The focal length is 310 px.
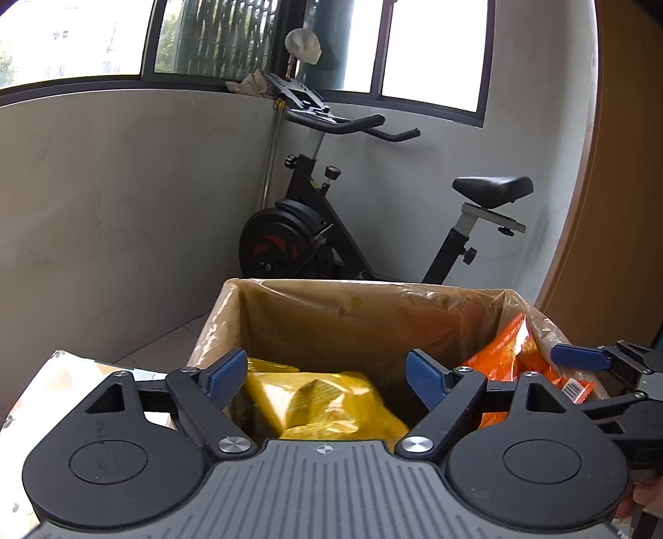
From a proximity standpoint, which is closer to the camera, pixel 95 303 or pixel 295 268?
pixel 95 303

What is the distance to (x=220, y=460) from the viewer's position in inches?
2.19

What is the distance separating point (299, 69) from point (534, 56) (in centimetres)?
104.0

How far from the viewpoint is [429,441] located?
0.06 m

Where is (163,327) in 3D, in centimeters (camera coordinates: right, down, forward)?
(-64.6, 19.3, 110.2)

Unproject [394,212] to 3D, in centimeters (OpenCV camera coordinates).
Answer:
(26.2, -26.0, 119.0)

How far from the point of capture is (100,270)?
31.70 inches

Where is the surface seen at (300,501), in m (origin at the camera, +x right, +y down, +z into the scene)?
(-0.005, 0.039, 0.044)

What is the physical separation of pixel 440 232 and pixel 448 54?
0.76m

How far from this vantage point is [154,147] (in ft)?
2.73

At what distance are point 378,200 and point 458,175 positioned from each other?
1.110ft

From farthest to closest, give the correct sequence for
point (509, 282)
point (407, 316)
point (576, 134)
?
point (509, 282) > point (576, 134) > point (407, 316)

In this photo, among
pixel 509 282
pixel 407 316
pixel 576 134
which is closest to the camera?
pixel 407 316

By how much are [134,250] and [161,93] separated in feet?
1.74

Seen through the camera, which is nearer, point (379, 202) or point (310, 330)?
point (310, 330)

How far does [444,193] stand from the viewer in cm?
106.6

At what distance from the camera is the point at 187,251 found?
3.577ft

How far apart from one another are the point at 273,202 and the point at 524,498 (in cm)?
137.3

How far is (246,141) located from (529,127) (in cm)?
107.6

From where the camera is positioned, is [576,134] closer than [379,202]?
Yes

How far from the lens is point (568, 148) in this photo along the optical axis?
0.73m

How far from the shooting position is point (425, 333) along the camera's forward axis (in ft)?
0.85

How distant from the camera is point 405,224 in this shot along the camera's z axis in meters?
1.18
